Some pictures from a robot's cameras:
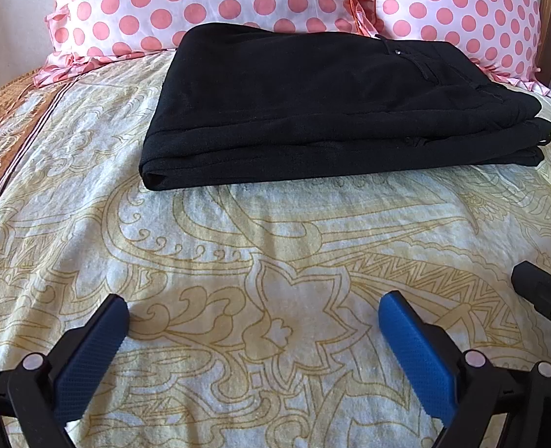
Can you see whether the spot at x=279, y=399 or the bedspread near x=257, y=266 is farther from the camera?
The bedspread near x=257, y=266.

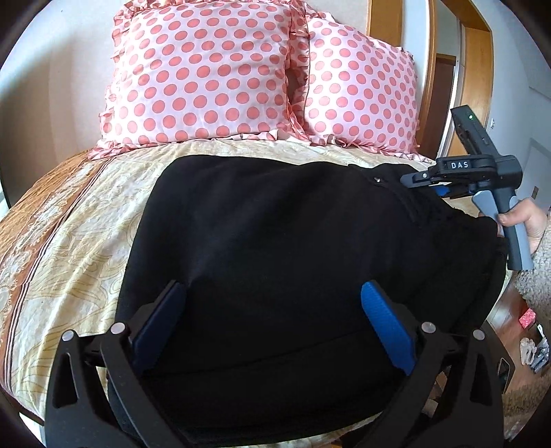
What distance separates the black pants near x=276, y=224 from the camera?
146 millimetres.

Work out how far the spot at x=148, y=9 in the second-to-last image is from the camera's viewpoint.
286 millimetres.

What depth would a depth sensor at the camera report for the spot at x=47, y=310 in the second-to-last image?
104 millimetres.

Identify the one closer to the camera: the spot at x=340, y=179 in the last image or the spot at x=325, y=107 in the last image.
The spot at x=340, y=179 in the last image.

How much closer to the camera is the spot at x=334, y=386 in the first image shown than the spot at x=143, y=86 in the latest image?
212 millimetres.

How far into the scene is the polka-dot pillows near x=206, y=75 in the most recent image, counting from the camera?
345 millimetres.

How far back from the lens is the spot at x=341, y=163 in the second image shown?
363 millimetres.

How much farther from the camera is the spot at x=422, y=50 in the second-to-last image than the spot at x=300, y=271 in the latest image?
165 millimetres.

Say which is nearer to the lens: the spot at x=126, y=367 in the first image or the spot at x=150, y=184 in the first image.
The spot at x=126, y=367 in the first image.

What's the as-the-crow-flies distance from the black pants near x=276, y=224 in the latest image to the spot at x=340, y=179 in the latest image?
96 millimetres.

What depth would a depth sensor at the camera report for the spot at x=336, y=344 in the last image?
93 millimetres.

